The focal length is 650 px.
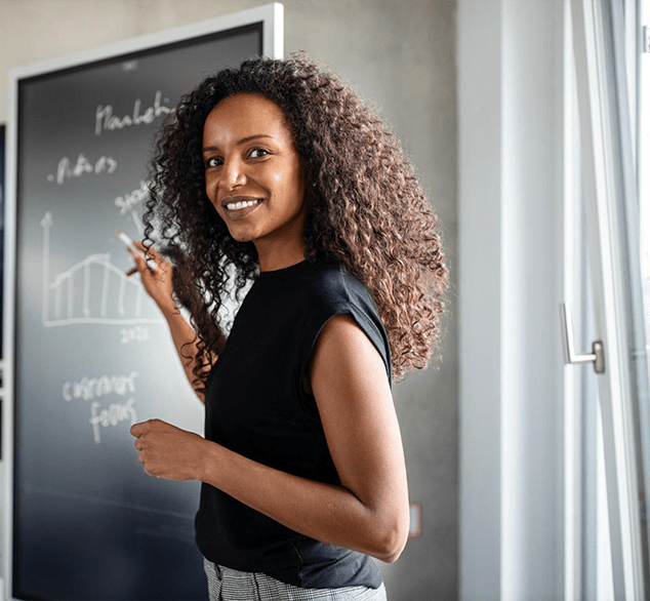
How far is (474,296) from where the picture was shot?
1744 mm

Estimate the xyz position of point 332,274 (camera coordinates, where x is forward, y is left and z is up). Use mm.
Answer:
(950, -11, 38)

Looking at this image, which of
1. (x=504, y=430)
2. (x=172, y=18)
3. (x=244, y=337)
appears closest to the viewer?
(x=244, y=337)

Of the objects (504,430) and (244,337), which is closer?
(244,337)

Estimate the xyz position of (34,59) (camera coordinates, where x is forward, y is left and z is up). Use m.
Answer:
(2.56, 1.14, 0.95)

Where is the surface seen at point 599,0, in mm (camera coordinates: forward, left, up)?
(1335, -561, 614)

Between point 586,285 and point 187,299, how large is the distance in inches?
41.0

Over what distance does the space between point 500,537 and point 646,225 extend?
34.3 inches

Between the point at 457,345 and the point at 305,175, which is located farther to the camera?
the point at 457,345

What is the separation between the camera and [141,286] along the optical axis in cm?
171

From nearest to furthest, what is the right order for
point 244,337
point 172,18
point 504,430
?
1. point 244,337
2. point 504,430
3. point 172,18

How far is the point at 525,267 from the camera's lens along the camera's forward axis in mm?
1731

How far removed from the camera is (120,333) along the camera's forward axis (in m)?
1.74

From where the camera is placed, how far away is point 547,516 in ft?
5.77

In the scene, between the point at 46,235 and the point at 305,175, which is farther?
the point at 46,235

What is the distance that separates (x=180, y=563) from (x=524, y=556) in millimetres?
904

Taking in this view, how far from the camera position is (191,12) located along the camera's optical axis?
2.16 m

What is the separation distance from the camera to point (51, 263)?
1885 mm

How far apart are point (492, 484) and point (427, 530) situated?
325 mm

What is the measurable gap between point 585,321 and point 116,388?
127cm

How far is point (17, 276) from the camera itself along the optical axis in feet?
6.41

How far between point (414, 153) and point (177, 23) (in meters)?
0.94

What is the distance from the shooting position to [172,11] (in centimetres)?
219
